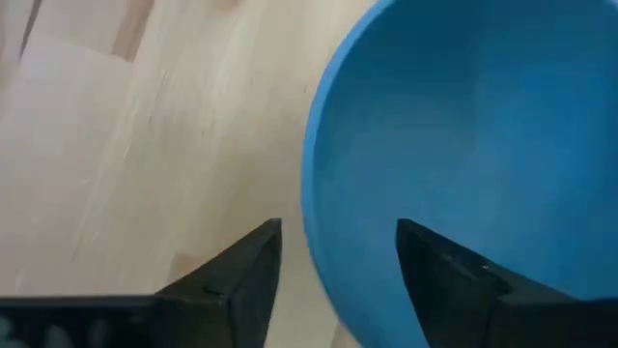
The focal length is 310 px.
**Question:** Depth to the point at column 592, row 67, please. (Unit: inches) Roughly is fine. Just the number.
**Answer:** 5

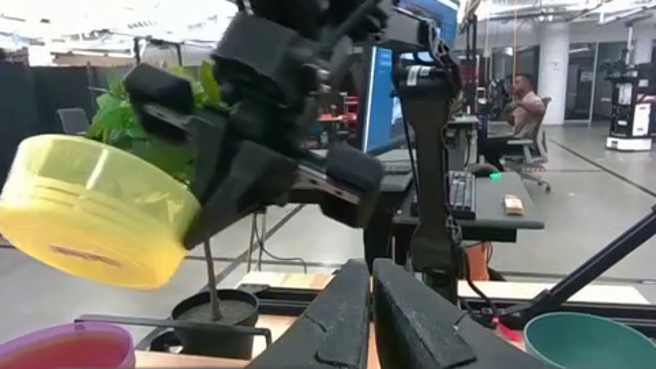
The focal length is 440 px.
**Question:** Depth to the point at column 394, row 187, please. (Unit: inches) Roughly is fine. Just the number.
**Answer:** 45

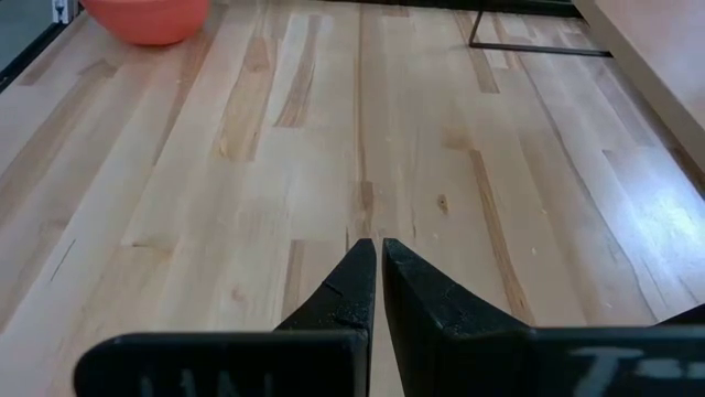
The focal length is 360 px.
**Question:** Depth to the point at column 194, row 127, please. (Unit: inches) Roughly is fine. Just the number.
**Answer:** 14

